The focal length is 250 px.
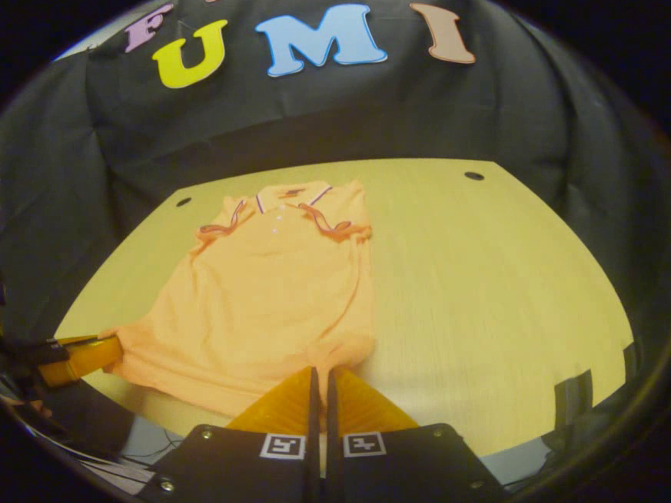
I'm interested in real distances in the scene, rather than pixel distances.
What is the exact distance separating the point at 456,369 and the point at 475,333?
5.6cm

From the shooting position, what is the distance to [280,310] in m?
0.29

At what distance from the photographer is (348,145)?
68.5 centimetres

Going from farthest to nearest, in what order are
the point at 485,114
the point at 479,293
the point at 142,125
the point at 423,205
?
the point at 142,125 → the point at 485,114 → the point at 423,205 → the point at 479,293

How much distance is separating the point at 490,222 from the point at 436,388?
1.151 ft

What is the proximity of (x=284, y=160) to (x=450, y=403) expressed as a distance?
0.80 metres

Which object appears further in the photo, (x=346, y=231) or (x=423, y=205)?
(x=423, y=205)

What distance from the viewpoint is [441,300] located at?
0.922 ft

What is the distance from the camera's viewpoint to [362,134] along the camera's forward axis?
0.66 m

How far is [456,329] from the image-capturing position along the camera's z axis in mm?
245

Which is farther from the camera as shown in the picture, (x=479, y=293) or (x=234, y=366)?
(x=479, y=293)

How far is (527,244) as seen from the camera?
334 millimetres

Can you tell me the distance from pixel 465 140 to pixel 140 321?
37.09 inches

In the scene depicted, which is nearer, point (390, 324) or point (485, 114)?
point (390, 324)

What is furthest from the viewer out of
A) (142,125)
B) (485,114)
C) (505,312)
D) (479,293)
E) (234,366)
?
(142,125)

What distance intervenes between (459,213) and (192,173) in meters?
0.87

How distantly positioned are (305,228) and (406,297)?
229 mm

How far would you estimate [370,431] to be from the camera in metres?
0.07

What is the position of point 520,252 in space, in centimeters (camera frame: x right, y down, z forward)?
(31.0, -0.4, 32.3)

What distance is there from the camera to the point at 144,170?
2.285 ft

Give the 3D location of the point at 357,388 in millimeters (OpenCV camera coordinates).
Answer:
(12, 81, 109)

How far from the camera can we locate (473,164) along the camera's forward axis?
622 mm

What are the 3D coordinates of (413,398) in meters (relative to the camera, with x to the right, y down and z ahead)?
(0.079, 0.161, 0.189)
